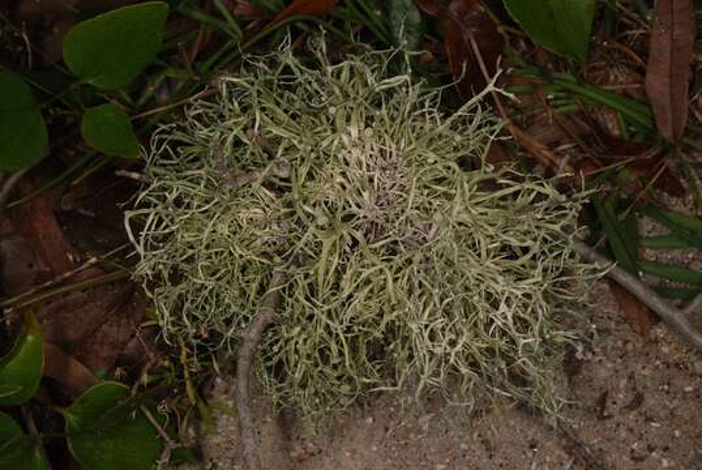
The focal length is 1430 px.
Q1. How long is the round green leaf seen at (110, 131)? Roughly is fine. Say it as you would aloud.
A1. two centimetres

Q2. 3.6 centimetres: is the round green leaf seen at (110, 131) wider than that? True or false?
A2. false

